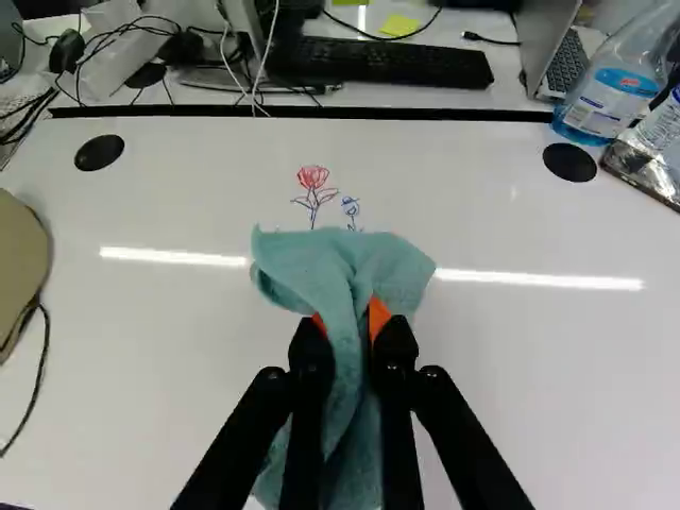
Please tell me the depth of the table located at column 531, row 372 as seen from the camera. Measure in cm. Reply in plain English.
Looking through the camera, the table located at column 531, row 372 is about 29.8 cm away.

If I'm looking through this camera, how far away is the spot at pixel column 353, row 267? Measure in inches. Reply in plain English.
The estimated depth of the spot at pixel column 353, row 267 from the camera is 6.2 in.

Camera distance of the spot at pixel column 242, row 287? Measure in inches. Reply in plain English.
The estimated depth of the spot at pixel column 242, row 287 from the camera is 13.5 in.

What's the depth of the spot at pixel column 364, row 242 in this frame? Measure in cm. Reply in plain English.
Along the camera's viewing axis, the spot at pixel column 364, row 242 is 16.8 cm out.

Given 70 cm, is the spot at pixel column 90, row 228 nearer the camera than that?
Yes

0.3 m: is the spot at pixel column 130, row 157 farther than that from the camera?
Yes

